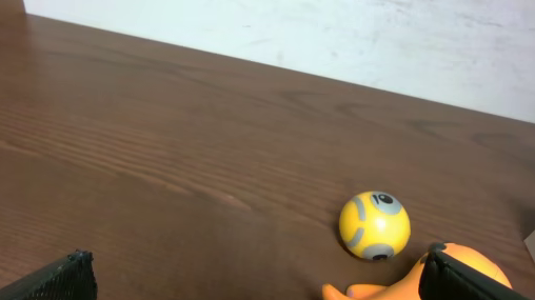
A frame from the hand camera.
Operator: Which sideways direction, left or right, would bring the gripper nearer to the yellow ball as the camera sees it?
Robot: Right.
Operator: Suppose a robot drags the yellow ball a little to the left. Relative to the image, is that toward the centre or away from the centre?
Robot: Toward the centre.
